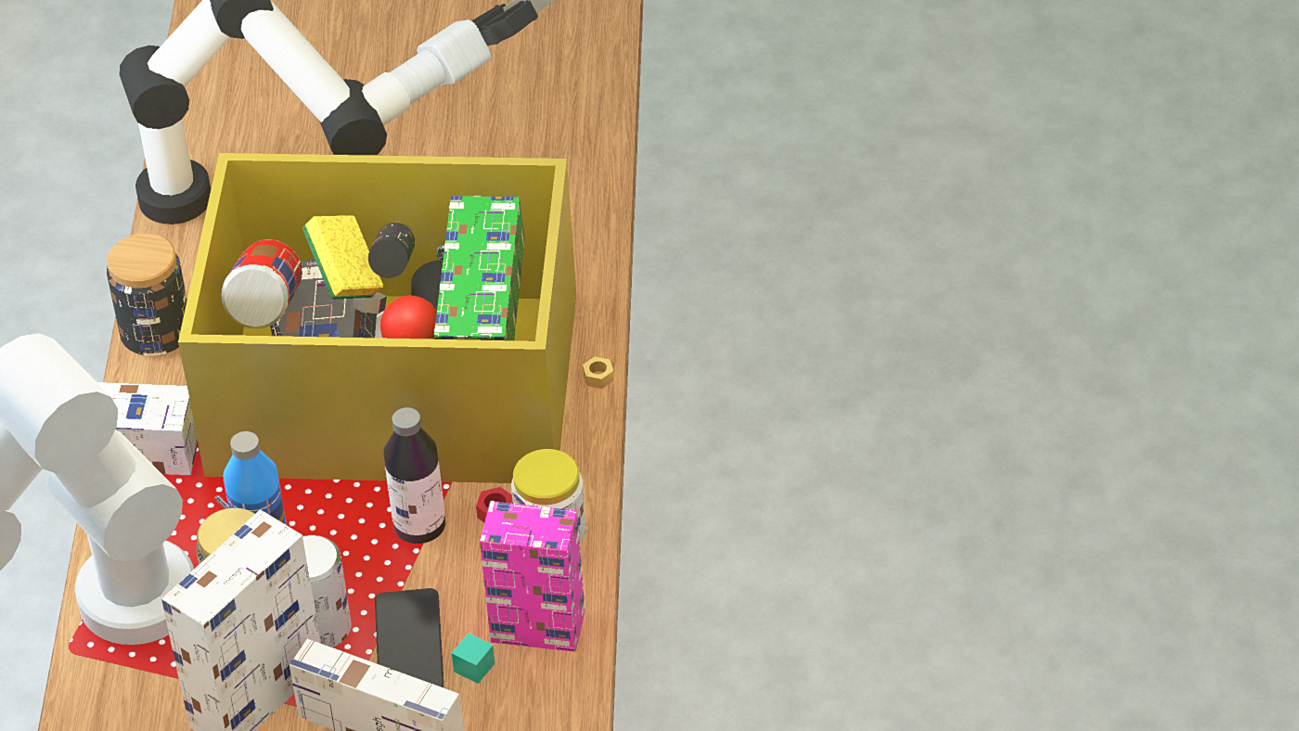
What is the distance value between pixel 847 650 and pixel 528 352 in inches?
37.53

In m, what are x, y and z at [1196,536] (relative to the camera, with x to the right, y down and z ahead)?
(0.734, 0.230, 4.542)

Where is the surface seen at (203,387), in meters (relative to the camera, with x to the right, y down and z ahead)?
(-0.490, 0.024, 3.723)

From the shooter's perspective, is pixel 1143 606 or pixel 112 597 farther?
pixel 1143 606

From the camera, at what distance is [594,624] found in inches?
144.29

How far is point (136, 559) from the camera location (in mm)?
3607

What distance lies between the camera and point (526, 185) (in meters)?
3.870

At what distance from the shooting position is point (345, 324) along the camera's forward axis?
3.813 metres

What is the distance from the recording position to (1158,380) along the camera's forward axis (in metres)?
4.740

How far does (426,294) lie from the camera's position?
3.855 m

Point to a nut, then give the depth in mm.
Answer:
(370, 303), 3800 mm

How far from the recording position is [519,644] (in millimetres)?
3646

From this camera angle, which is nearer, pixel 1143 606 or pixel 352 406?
pixel 352 406

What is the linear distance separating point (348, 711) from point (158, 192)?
33.58 inches

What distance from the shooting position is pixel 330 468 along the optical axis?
12.498 ft

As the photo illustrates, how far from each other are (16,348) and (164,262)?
1.603ft

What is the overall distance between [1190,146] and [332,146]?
5.362 ft

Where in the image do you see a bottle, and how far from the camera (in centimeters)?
(414, 480), 367.5 centimeters
